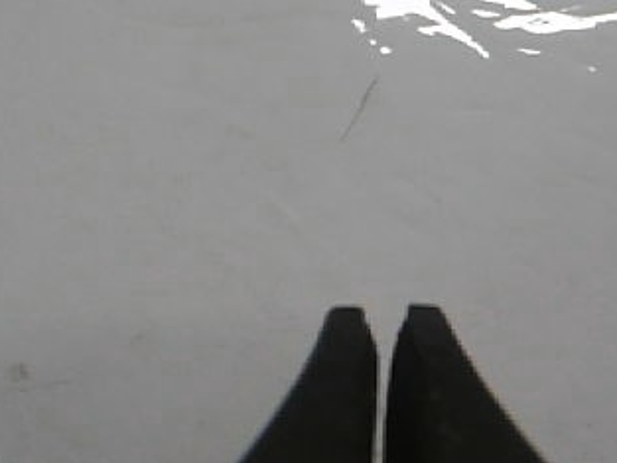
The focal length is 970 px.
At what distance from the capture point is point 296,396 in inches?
3.67

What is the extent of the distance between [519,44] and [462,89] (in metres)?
0.018

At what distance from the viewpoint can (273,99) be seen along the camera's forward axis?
210 mm

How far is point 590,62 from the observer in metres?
0.211

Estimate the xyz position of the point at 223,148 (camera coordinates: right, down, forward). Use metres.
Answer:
(-0.018, -0.017, 0.206)

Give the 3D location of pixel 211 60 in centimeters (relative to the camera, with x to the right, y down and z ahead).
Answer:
(-2.1, -3.7, 21.2)

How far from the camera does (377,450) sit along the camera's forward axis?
131 mm

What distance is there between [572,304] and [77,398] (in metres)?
0.097

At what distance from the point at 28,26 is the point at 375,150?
0.264 ft

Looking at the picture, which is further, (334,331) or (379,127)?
(379,127)

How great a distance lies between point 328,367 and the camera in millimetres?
98

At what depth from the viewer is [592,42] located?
212mm

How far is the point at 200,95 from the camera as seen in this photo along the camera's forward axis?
0.210 m

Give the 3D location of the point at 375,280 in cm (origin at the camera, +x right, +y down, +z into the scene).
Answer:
(1.3, 1.0, 19.7)

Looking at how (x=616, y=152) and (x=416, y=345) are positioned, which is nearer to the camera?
(x=416, y=345)

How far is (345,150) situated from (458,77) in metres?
0.030

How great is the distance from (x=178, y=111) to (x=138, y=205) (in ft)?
0.072

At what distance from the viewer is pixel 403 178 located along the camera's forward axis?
0.204 metres

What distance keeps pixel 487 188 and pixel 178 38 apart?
75 mm

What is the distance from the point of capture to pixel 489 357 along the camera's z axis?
7.59 inches

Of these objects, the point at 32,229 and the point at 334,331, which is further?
the point at 32,229
